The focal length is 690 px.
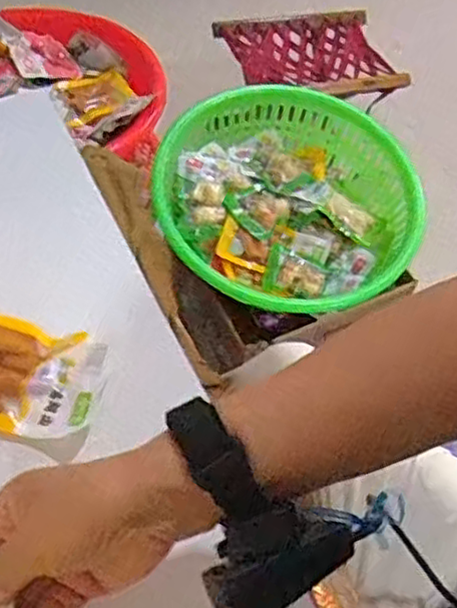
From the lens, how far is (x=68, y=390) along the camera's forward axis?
467 mm

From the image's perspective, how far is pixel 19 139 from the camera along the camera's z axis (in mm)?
592

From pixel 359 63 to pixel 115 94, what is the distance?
0.508 metres

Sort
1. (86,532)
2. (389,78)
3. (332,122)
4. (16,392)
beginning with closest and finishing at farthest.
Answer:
1. (86,532)
2. (16,392)
3. (332,122)
4. (389,78)

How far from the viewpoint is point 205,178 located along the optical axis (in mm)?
897

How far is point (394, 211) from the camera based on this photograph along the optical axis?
921 millimetres

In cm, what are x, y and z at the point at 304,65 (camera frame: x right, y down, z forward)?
(13.7, -43.3, 122.6)

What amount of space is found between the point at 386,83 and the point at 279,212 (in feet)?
1.451

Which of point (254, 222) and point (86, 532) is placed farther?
point (254, 222)

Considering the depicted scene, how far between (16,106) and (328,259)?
1.441 ft

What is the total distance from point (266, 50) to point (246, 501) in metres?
1.064

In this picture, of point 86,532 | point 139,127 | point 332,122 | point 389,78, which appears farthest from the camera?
point 389,78

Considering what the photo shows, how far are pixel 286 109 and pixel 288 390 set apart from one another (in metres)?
0.693

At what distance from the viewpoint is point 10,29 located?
0.940 metres

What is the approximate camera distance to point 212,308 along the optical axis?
2.980 feet

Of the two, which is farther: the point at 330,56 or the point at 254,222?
the point at 330,56

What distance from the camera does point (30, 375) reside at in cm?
46.6

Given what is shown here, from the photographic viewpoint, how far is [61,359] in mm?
476

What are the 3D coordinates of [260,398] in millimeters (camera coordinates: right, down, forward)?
(16, 47, 343)

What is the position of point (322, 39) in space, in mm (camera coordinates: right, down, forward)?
(176, -498, 1270)

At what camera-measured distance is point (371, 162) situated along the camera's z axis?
37.36 inches

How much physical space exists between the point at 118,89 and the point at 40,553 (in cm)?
69.8

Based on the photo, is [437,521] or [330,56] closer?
[437,521]
